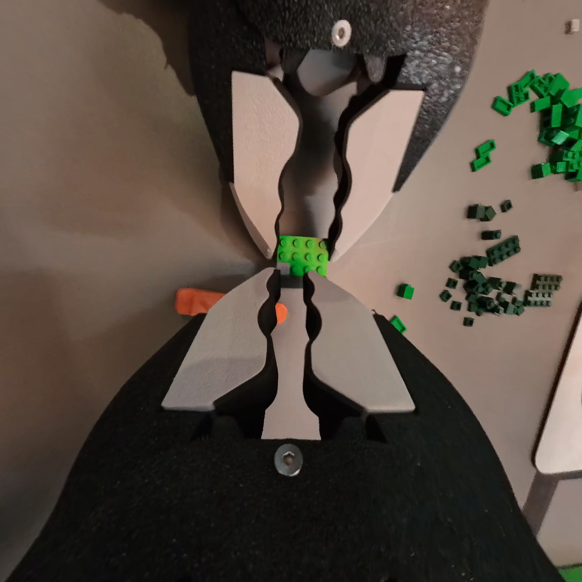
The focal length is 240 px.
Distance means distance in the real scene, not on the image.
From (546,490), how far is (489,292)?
0.297 metres

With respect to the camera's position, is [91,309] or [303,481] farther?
[91,309]

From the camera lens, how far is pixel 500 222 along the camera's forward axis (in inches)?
8.34

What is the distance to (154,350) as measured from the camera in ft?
0.535

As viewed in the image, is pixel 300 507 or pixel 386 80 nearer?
pixel 300 507

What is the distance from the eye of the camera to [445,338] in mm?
221

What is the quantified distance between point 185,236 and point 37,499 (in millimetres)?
199

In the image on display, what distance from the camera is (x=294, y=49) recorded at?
8.2 cm

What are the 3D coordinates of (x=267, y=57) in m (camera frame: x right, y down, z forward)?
(-0.009, -0.086, 0.090)

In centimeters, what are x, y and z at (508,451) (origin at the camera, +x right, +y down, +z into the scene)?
(24.1, 17.8, 27.0)

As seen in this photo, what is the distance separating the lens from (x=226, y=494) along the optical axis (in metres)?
0.045

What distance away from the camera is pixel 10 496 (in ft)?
0.514

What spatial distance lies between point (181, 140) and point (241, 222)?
0.187ft

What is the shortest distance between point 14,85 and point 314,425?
0.922 ft

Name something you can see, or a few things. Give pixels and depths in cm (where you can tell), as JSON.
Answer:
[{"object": "plate", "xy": [302, 255], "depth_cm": 15.2}, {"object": "small grey brick", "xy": [285, 270]}]

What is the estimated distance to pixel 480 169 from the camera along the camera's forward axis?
197 millimetres

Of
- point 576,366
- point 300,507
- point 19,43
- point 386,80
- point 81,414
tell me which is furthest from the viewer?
point 576,366

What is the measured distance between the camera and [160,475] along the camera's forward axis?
0.047m
